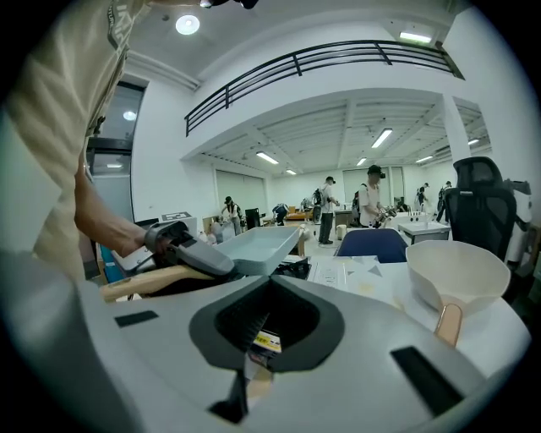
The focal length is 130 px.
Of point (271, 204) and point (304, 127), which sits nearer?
point (304, 127)

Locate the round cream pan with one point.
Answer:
[456, 271]

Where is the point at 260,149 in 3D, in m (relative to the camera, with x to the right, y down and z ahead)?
(-0.285, -1.911, 3.510)

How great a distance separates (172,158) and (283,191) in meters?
4.249

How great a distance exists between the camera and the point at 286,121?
225.9cm

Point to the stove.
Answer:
(291, 270)

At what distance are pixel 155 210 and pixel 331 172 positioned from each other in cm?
587.0

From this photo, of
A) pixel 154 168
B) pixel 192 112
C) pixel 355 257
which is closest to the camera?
pixel 355 257

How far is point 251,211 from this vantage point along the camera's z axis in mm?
4686

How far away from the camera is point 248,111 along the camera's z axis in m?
1.749

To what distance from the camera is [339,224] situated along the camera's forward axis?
355.7 cm

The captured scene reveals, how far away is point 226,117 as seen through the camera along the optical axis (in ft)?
6.431

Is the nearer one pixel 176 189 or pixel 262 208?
pixel 176 189

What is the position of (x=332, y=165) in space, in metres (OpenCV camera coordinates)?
(2.692, -2.121, 5.020)

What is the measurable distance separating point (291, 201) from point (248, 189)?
1873 mm

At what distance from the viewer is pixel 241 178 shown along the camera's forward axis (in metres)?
4.862

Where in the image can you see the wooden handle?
[152, 282]

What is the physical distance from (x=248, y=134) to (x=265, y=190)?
326.9 centimetres

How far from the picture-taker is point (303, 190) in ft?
17.012

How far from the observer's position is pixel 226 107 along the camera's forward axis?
204.6cm
